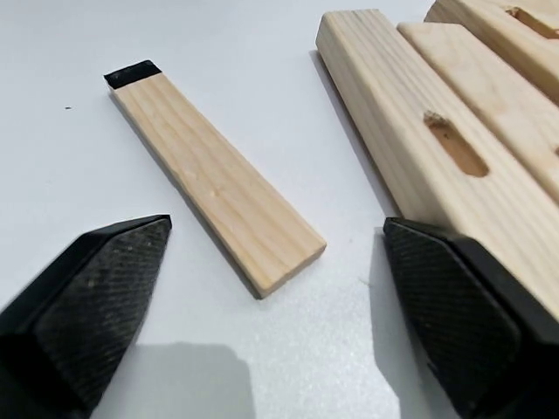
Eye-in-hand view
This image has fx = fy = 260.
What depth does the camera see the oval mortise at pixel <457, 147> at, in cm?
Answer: 9.6
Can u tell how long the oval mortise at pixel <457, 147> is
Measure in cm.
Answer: 3.2
